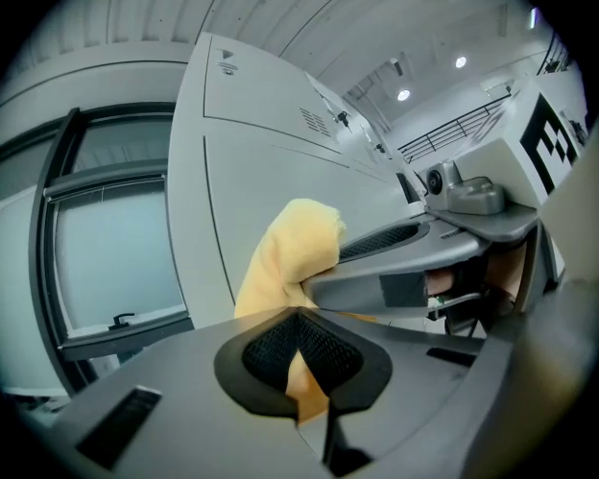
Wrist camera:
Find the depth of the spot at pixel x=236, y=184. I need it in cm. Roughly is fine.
12
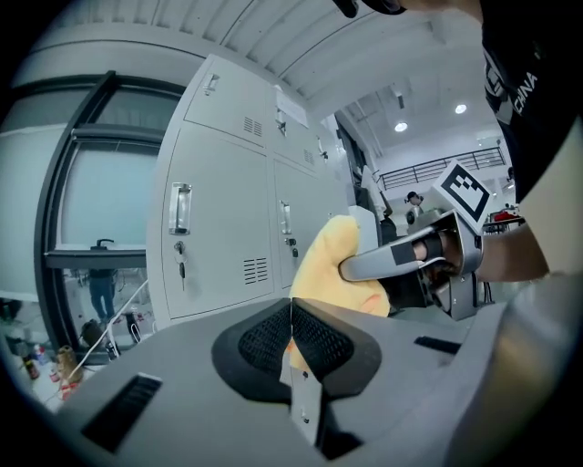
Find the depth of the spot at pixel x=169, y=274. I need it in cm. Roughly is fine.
21
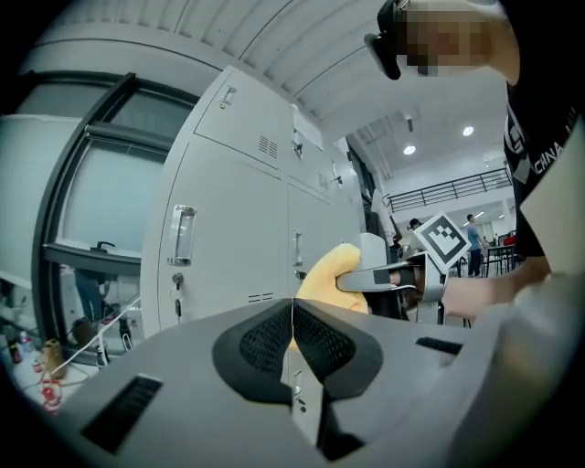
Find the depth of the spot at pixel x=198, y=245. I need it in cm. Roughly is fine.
23
